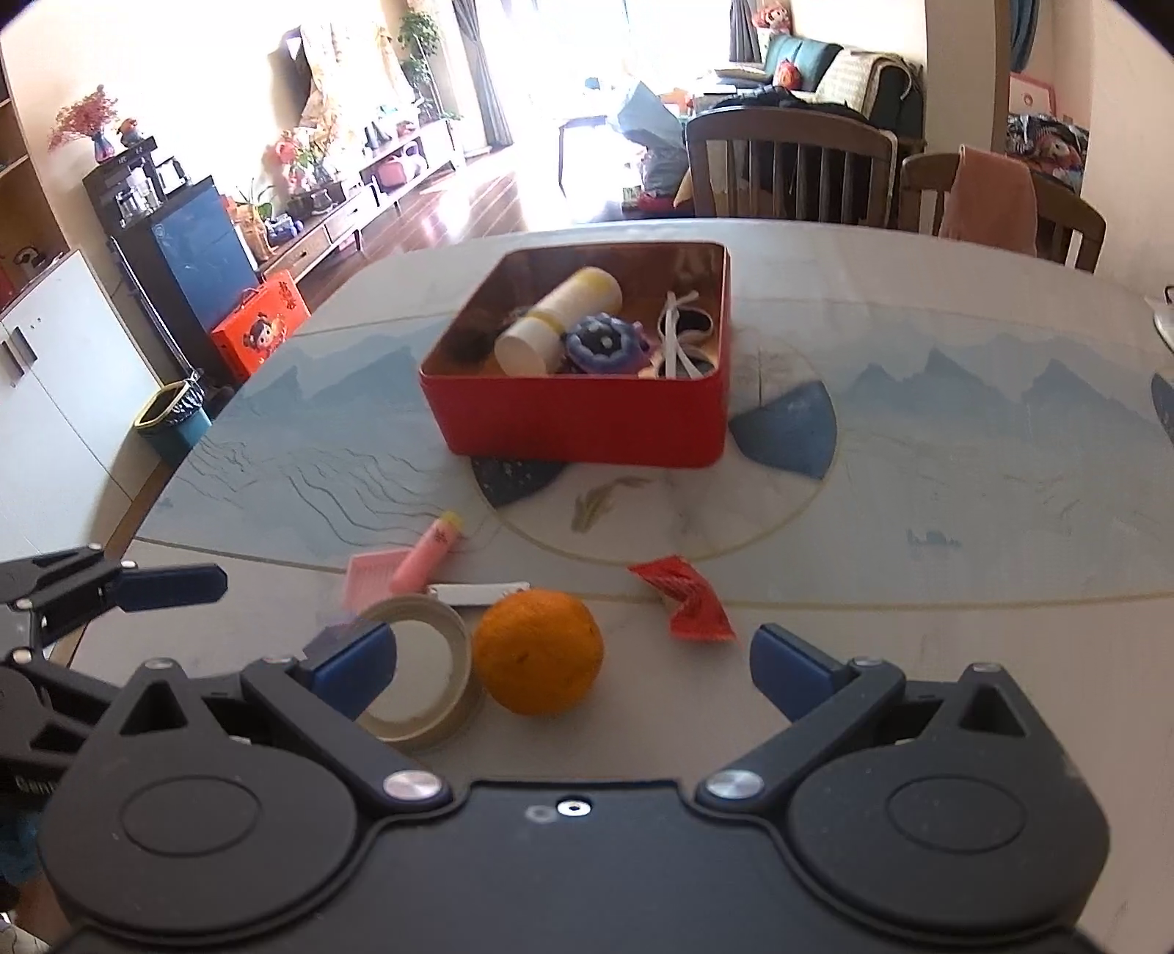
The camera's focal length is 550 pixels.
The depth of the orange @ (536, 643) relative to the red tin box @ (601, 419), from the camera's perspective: closer.
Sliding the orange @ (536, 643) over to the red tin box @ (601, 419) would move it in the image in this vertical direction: up.
